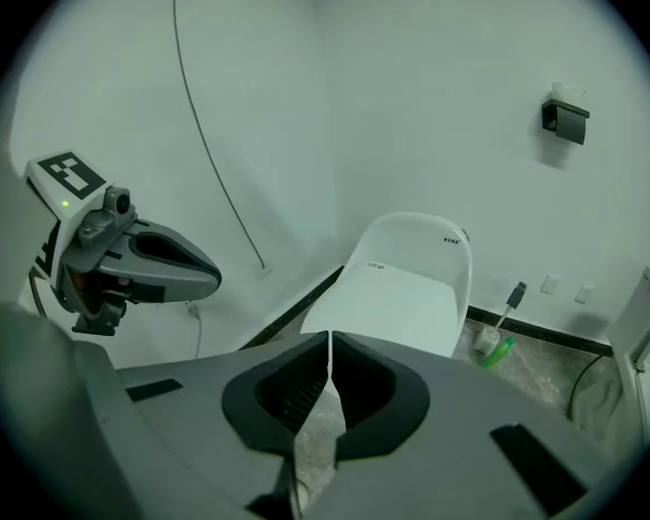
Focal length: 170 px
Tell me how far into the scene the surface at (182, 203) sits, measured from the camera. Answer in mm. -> The depth is 435 millimetres.
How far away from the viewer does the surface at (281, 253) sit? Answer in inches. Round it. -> Somewhere near 31 inches.
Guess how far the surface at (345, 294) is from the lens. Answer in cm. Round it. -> Maybe 49 centimetres.
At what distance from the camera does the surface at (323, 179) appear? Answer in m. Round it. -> That's 0.88 metres.
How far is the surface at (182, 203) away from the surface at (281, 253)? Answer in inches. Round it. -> Best guess: 18 inches.
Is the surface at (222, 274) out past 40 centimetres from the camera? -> Yes.
